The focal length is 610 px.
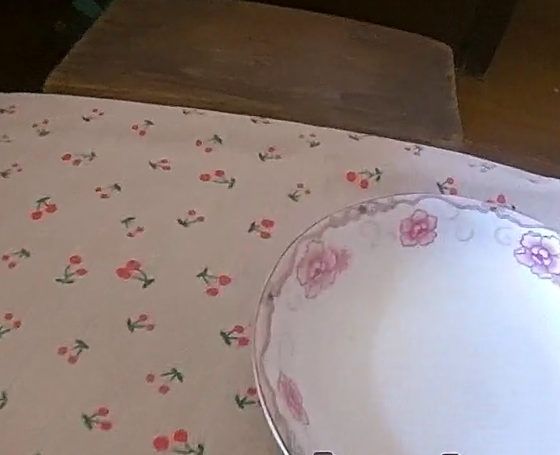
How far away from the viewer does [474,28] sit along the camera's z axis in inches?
34.91

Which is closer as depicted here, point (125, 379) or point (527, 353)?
point (125, 379)

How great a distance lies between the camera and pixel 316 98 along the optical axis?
386 millimetres

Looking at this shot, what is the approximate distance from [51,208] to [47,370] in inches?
3.78

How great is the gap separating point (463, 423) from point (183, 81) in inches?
10.67

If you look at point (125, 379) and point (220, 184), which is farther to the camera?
point (220, 184)

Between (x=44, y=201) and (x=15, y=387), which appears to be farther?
(x=44, y=201)

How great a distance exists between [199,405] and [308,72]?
0.255 meters

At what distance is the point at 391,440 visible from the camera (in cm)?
21.7

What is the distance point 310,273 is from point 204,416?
73 mm

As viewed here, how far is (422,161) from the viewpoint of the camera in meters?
0.346

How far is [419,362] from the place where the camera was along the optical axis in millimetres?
245

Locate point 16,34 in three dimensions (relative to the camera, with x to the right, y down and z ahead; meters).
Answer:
(-0.244, -0.182, 0.502)

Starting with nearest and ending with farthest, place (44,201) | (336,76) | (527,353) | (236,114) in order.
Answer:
(527,353)
(44,201)
(236,114)
(336,76)

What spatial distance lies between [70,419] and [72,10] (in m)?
0.536

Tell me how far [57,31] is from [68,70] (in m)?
0.252

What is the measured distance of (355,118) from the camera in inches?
14.82

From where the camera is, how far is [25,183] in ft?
1.004

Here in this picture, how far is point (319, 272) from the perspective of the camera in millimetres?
255

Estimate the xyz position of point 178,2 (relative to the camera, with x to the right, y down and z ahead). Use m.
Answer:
(-0.086, -0.182, 0.464)

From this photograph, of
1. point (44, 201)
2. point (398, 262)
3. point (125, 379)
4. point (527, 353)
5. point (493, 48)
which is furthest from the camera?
point (493, 48)

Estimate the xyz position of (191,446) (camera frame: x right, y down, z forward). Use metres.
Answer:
(-0.035, 0.079, 0.213)

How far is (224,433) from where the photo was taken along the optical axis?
219mm
